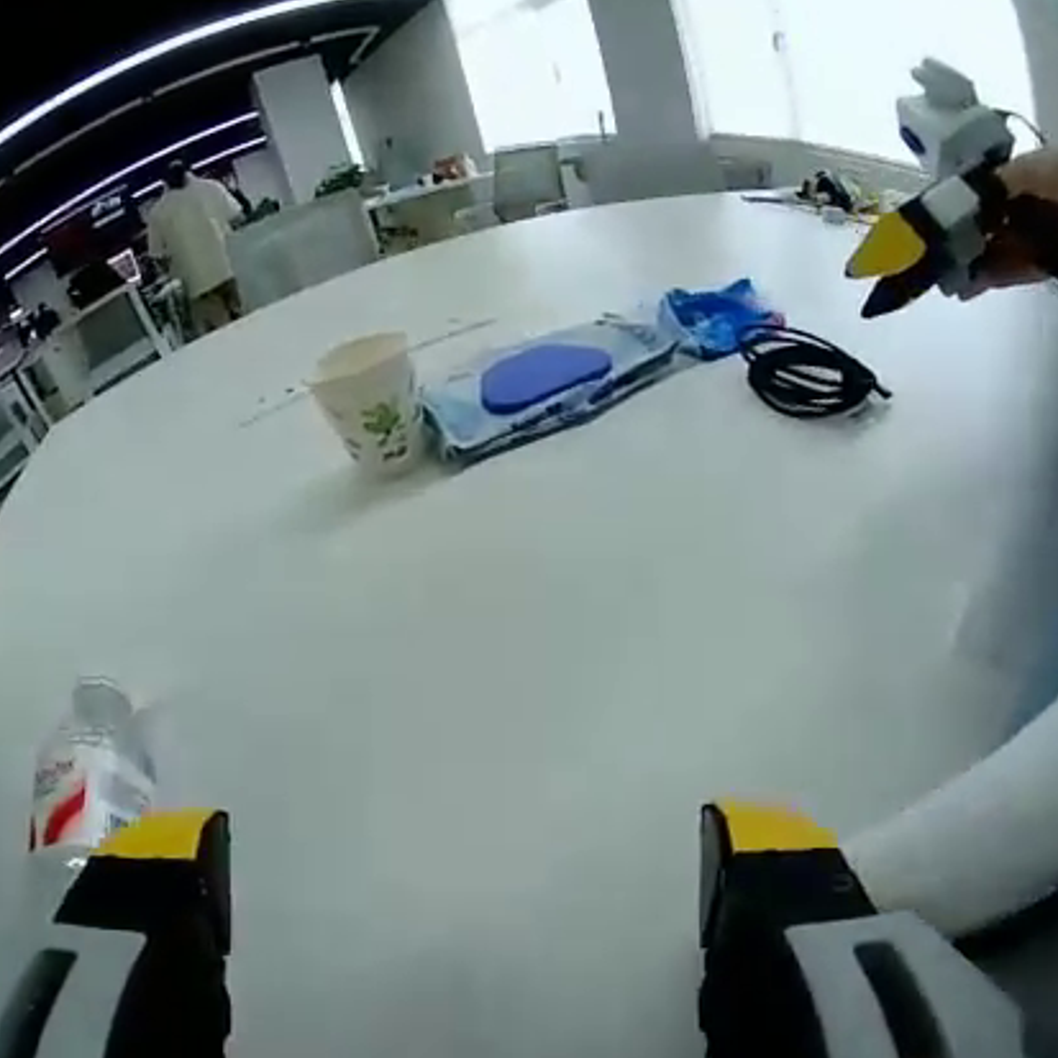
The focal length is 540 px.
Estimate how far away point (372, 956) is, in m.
0.15
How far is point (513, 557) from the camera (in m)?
0.28
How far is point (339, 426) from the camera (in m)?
0.33
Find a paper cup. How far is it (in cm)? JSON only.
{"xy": [365, 388], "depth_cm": 30.7}
